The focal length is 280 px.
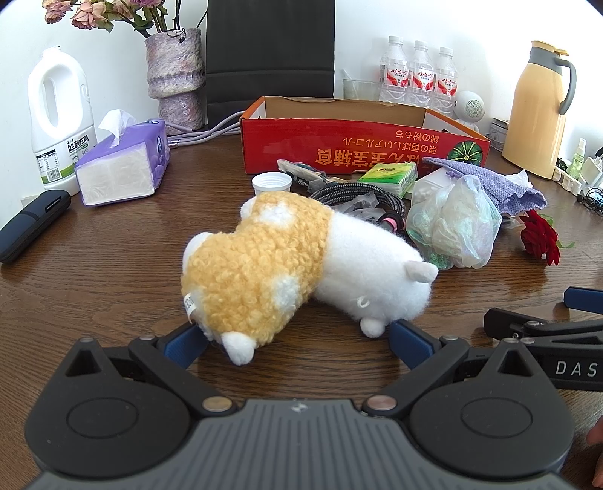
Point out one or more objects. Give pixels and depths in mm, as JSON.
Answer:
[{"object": "red cardboard box", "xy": [361, 150], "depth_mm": 312}, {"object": "tissue pack", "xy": [124, 169], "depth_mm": 264}]

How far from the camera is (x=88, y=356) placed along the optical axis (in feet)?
0.23

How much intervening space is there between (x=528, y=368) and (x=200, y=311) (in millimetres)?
123

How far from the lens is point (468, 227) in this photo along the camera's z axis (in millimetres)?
167

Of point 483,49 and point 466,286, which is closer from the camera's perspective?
point 466,286

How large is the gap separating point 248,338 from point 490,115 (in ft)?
2.66

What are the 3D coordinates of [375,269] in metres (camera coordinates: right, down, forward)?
(0.036, 0.008, 0.134)

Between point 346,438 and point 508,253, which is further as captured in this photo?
point 508,253

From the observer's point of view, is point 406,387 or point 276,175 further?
point 276,175

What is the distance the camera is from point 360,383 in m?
0.13

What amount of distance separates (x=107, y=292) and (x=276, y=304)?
14.7 centimetres

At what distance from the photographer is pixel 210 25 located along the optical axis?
393mm

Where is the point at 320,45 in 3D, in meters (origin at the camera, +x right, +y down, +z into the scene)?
(0.037, -0.385, 0.421)

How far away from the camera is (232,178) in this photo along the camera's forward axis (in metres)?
0.33

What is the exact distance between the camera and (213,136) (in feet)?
1.52

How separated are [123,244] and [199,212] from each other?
8.3 cm

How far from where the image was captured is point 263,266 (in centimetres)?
12.0

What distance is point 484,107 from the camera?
1.828 ft
